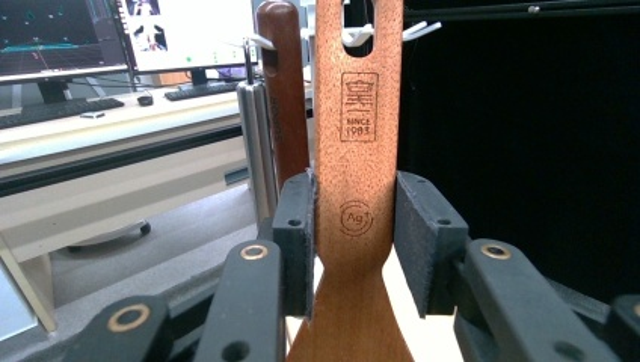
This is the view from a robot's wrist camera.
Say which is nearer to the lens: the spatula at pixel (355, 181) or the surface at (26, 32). spatula at pixel (355, 181)
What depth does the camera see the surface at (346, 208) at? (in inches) 3.9
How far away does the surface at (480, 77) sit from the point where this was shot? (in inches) 45.9
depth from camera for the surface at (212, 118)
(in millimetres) 1319
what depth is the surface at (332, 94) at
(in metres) 0.094
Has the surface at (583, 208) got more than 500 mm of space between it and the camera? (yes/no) Yes.
